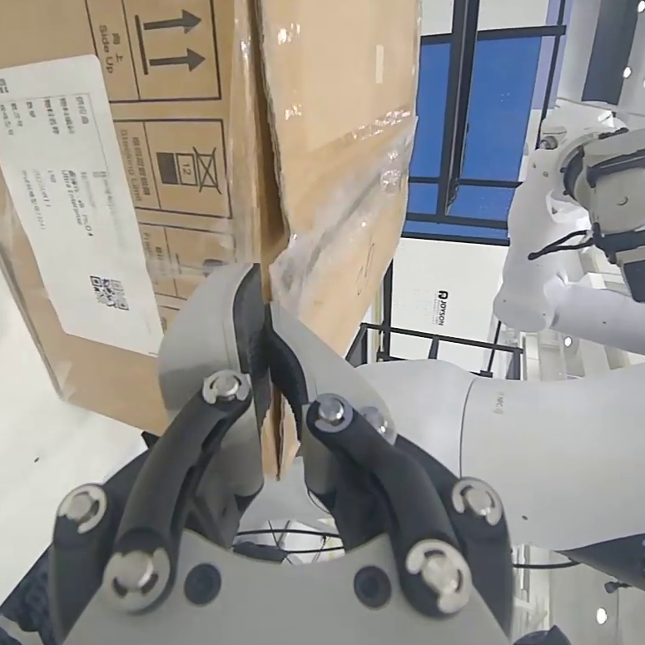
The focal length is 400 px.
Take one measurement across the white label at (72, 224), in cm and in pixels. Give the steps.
Real size ≈ 12.7 cm
Edge pixels: (34, 64), (100, 341)
Size in pixels = √((100 - 34)² + (341 - 64)²) = 285 px
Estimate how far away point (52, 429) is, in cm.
26.2
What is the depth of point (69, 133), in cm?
15.1
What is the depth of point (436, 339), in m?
1.801
